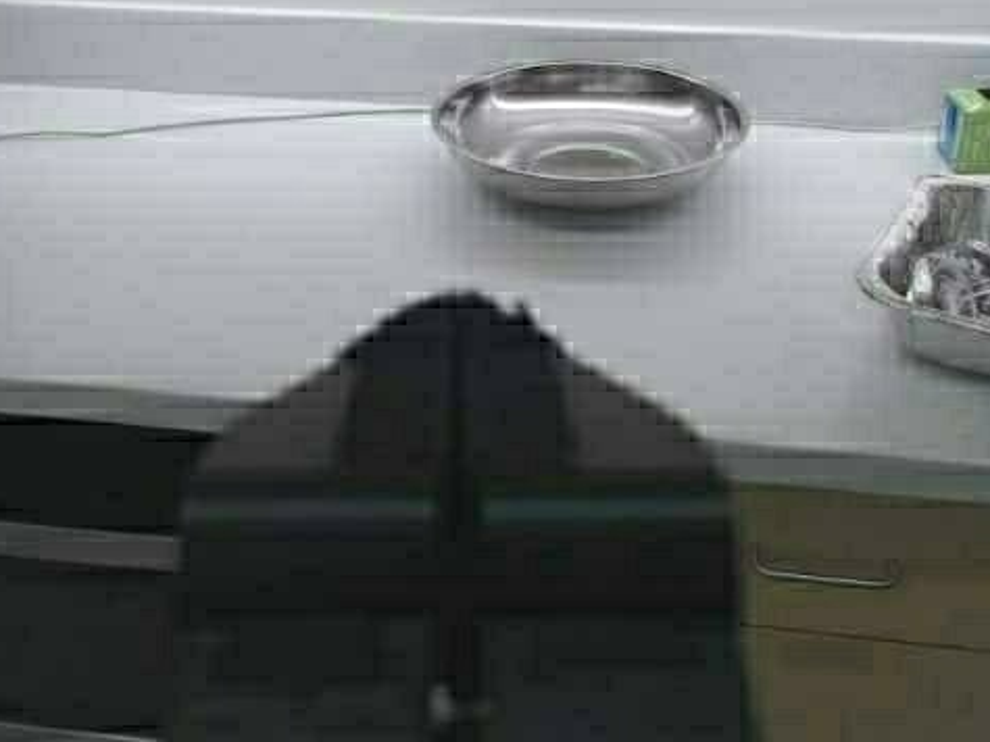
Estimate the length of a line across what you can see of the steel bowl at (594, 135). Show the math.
True span ≈ 25.5 cm
Edges: (438, 135), (745, 135)
Span in pixels = 745 − 438 = 307 px
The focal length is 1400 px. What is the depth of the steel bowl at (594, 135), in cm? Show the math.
Depth = focal length × true span / span in pixels = 1400 × 25.5 / 307 = 116.3 cm
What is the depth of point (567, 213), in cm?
115.5
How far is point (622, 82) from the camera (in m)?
1.283
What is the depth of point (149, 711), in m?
1.209
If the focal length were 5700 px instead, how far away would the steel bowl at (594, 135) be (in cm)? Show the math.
Depth = focal length × true span / span in pixels = 5700 × 25.5 / 307 = 473.5 cm
